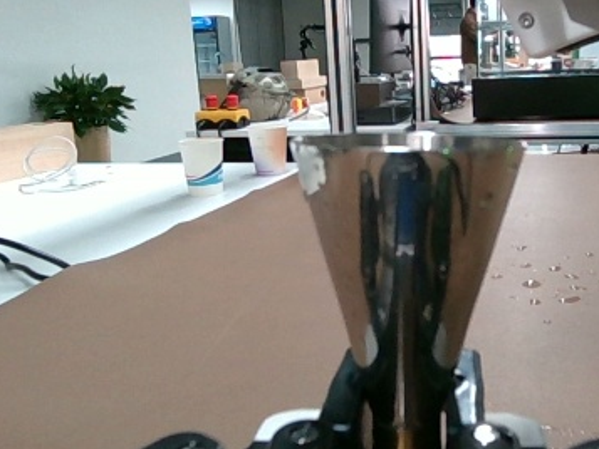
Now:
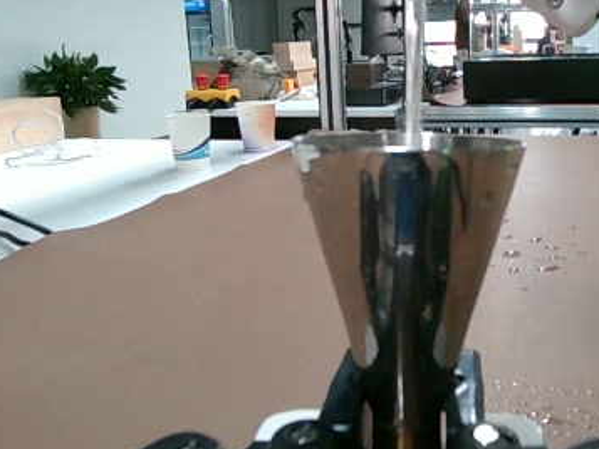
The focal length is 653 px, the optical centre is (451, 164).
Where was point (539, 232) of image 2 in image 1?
[557, 259]
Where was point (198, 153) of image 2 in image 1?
[211, 178]
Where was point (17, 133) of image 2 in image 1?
[31, 159]
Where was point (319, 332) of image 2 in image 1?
hidden
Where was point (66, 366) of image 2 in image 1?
[89, 411]
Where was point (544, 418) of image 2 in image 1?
out of view
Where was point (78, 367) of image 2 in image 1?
[101, 412]
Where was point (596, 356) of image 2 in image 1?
out of view
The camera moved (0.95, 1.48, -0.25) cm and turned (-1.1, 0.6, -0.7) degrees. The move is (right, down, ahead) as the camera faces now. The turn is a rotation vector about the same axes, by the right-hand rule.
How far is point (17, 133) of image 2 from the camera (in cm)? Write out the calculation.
In image 1: (31, 159)
Lens distortion: small
Corrected for the turn = (31, 159) rotated by (1.1, -0.6, 0.7) degrees = (21, 141)
Parallax in y = 141 − 133 = 8 px, too small to triangulate
Estimated depth ≈ 123.8 cm
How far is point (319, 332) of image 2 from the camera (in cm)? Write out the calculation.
In image 1: hidden, so can't triangulate
Estimated depth ≈ 40.9 cm
